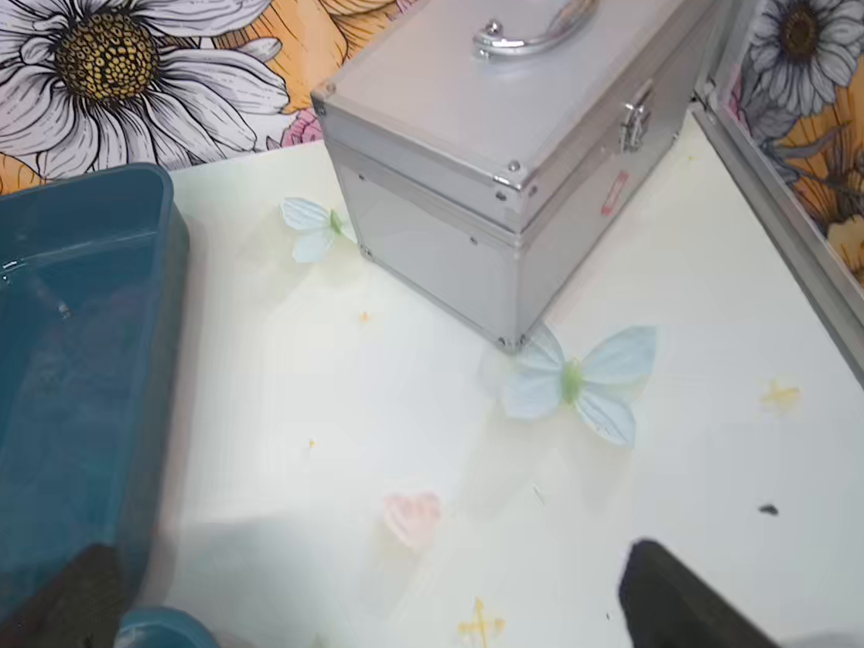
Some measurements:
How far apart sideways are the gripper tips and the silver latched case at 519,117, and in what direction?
79 mm to the right

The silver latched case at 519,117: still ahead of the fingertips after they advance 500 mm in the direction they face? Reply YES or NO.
NO

